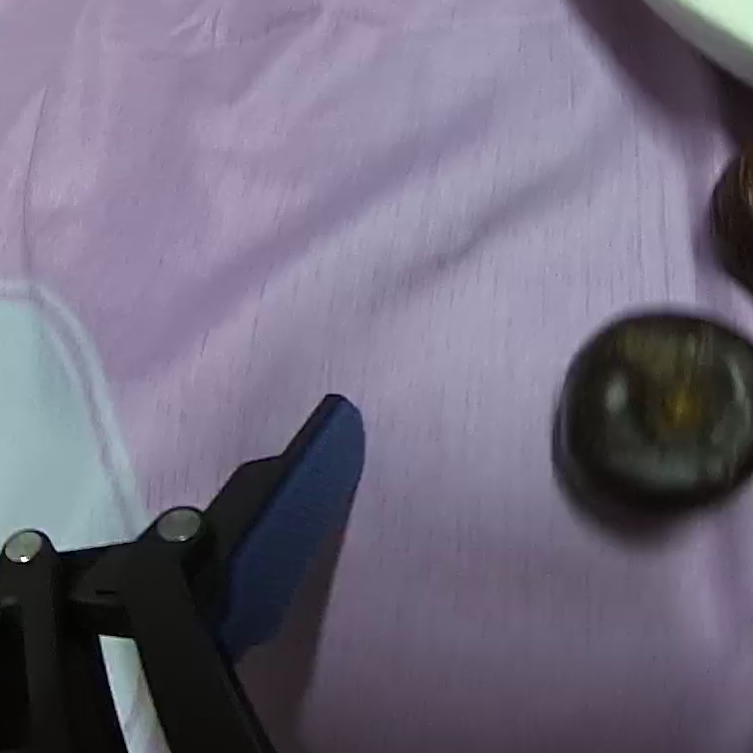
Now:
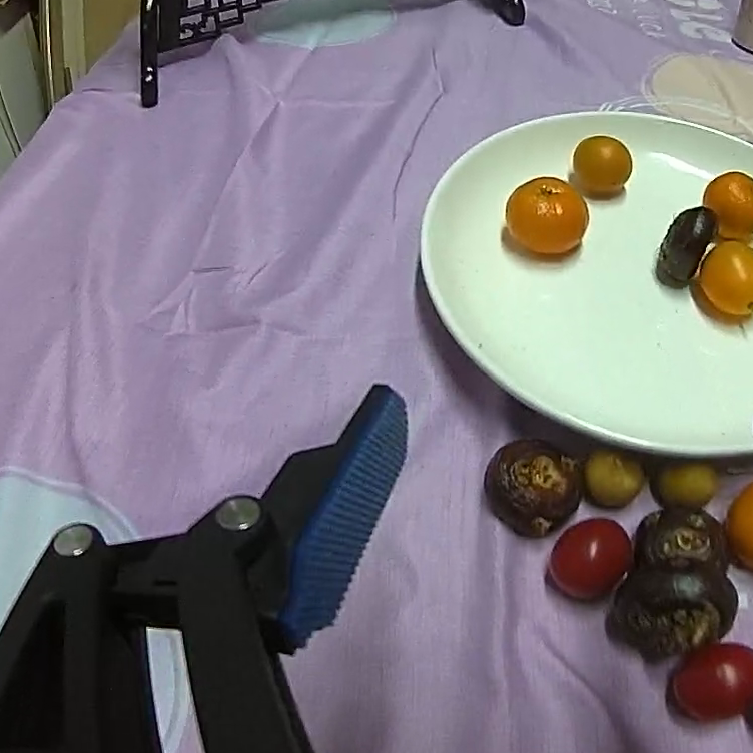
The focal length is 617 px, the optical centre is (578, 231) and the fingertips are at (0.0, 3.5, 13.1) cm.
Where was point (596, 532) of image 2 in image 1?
out of view
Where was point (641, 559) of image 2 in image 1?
out of view
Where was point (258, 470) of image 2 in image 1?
[304, 212]
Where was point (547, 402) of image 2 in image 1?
out of view
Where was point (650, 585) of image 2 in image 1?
out of view
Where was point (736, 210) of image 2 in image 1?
out of view
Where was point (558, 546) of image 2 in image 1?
out of view
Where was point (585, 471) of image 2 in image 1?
out of view
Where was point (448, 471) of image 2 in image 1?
[635, 205]
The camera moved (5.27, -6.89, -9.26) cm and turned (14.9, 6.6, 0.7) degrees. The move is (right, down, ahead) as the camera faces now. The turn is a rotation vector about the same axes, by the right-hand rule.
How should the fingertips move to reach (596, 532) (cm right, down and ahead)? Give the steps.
In image 1: out of view, so can't triangulate
Depth ≈ 20.8 cm
Right of the camera ≈ 0.6 cm
Down from the camera ≈ 11.1 cm
Offset = (right, down, depth) - fingertips = (0.6, 11.1, 20.8) - (0.0, 3.5, 13.1) = (0.6, 7.6, 7.7) cm
Between the fingers? no
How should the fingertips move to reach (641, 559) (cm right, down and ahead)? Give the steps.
In image 1: out of view, so can't triangulate
Depth ≈ 20.8 cm
Right of the camera ≈ 2.4 cm
Down from the camera ≈ 12.3 cm
Offset = (right, down, depth) - fingertips = (2.4, 12.3, 20.8) - (0.0, 3.5, 13.1) = (2.4, 8.8, 7.7) cm
Between the fingers? no
